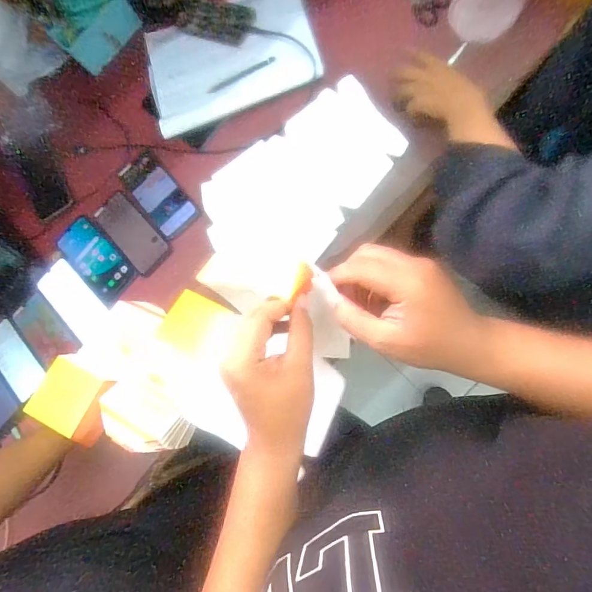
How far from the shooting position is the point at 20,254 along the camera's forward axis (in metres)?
0.763

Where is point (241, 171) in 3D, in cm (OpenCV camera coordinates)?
(-9.6, -21.8, 73.0)

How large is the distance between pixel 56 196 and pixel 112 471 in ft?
1.864

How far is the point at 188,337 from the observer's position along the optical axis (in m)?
0.645

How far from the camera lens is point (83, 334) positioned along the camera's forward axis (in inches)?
28.57

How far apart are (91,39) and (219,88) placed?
0.274 metres

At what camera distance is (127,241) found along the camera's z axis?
2.470ft

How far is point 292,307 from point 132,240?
500 mm

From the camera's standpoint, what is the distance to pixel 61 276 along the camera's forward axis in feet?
2.535

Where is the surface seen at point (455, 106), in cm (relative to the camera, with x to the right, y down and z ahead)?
(20.4, -24.4, 53.7)

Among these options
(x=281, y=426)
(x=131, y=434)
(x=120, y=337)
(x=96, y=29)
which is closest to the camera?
(x=281, y=426)

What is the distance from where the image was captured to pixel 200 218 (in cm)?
72.8

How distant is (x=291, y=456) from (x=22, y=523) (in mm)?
694

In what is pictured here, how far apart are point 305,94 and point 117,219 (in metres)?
0.403

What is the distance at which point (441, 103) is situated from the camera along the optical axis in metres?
0.557

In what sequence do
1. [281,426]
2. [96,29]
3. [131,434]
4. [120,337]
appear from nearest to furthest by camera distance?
[281,426] → [131,434] → [120,337] → [96,29]

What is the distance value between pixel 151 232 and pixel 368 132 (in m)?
0.410

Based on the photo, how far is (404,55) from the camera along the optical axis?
0.783m

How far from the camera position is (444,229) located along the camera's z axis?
18.34 inches

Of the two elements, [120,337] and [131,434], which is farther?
[120,337]

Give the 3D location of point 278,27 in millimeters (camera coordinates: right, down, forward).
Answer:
(-31, -466, 725)

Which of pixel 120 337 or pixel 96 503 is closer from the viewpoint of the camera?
pixel 120 337
